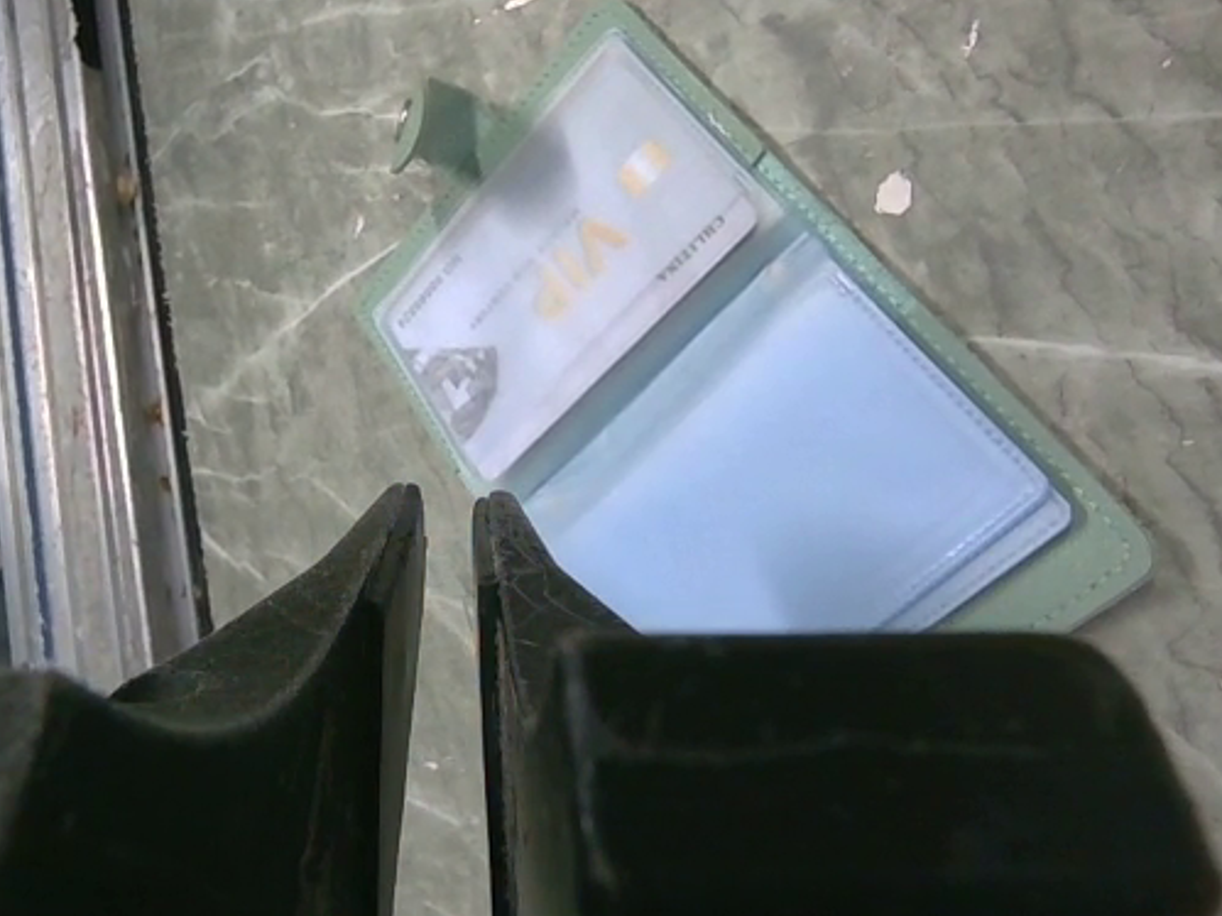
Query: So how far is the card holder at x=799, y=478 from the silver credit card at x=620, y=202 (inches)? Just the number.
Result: 2.8
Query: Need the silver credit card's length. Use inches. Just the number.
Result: 3.6
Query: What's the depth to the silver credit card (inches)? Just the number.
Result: 8.2
